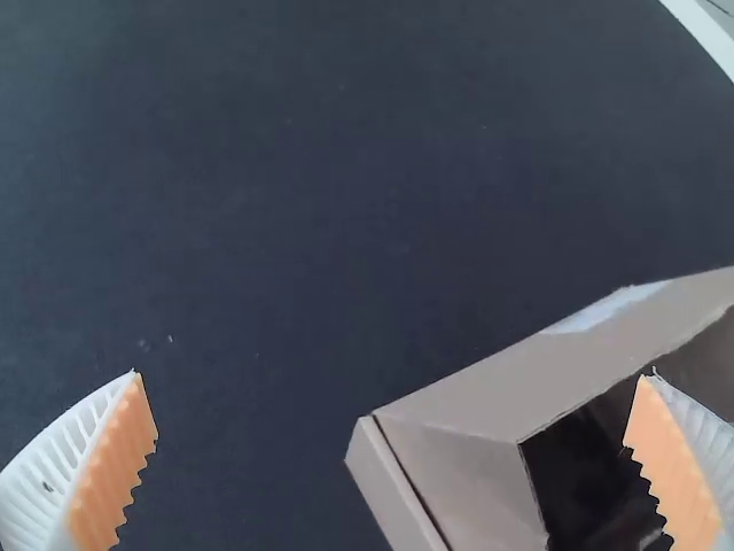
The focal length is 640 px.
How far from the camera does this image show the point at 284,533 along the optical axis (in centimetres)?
33.0

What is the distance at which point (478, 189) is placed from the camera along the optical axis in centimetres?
47.8

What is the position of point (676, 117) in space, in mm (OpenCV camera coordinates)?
(295, -178, 583)

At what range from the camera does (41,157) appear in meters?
0.429

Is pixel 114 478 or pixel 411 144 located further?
pixel 411 144

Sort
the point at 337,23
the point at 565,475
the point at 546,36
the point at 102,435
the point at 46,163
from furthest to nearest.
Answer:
the point at 546,36 → the point at 337,23 → the point at 46,163 → the point at 565,475 → the point at 102,435

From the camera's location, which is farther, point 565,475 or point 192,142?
point 192,142

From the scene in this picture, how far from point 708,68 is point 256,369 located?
2.110 feet

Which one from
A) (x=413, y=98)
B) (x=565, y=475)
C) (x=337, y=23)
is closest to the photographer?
(x=565, y=475)

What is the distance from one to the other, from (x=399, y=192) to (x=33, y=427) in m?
0.312

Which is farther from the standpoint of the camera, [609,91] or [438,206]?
[609,91]

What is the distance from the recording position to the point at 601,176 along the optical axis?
1.679ft

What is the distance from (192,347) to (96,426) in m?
0.282

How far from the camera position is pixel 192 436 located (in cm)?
34.9

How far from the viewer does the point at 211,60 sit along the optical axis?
20.04 inches

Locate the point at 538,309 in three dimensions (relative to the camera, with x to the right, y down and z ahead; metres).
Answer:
(0.100, 0.015, 0.434)

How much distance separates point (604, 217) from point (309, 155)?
240mm

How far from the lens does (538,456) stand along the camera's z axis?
364 mm

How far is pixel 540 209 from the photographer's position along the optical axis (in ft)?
1.573

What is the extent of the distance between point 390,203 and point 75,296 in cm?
23.7

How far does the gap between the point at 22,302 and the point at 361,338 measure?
0.791 ft

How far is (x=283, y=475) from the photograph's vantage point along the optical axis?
0.347 m

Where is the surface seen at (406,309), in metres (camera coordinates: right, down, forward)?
(0.007, 0.015, 0.416)
